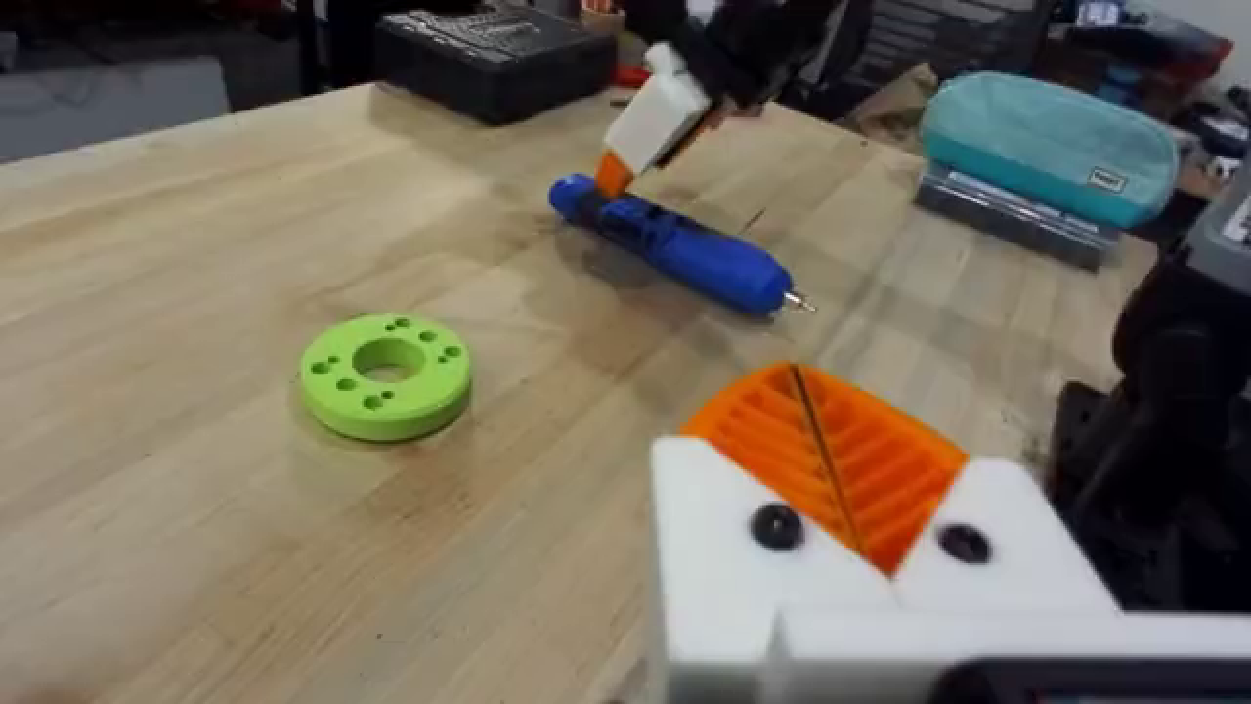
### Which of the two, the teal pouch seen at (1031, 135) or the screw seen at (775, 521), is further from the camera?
I'd go with the teal pouch.

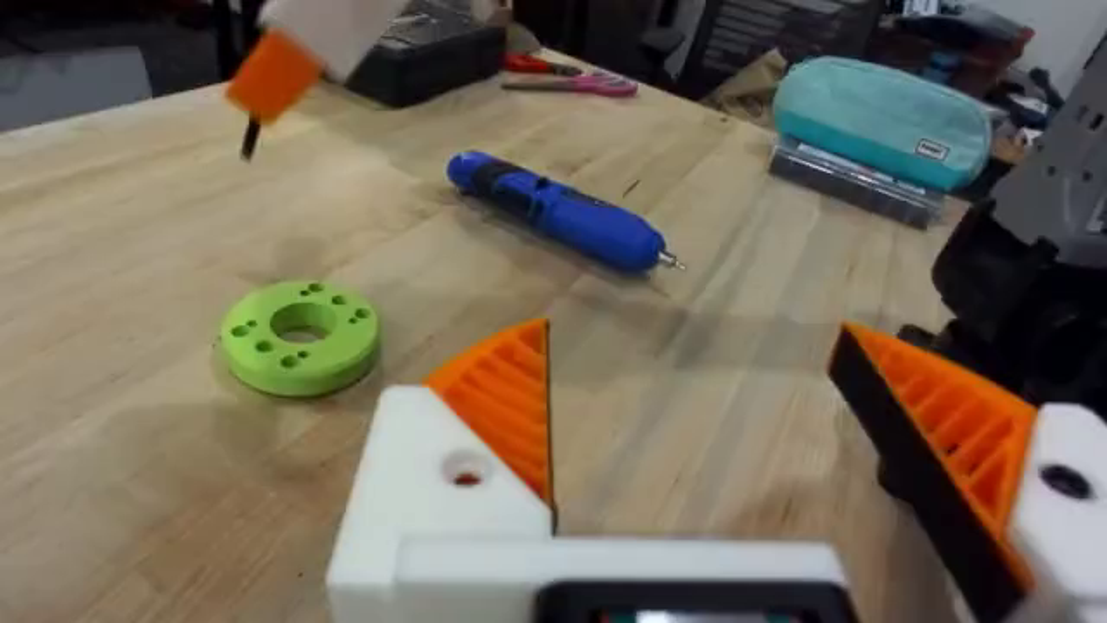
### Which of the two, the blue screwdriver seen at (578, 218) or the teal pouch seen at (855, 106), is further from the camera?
I'd go with the teal pouch.

